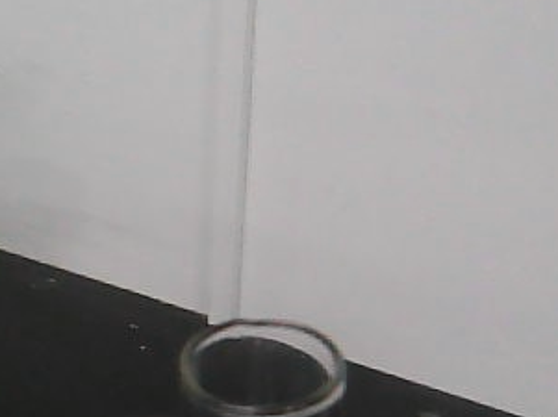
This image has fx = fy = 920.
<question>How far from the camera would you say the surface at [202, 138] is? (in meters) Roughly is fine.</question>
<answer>0.83 m.</answer>
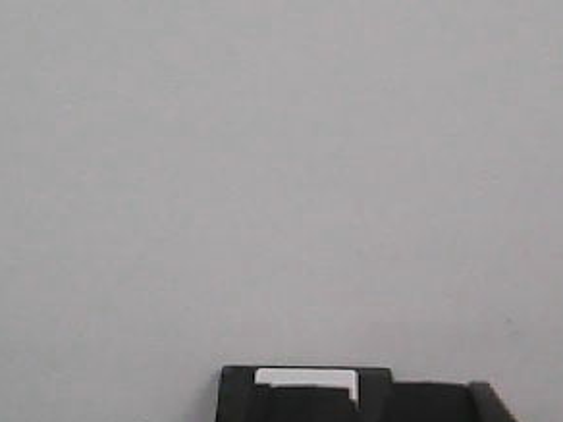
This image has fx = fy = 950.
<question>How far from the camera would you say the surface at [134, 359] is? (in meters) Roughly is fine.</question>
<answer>0.84 m.</answer>
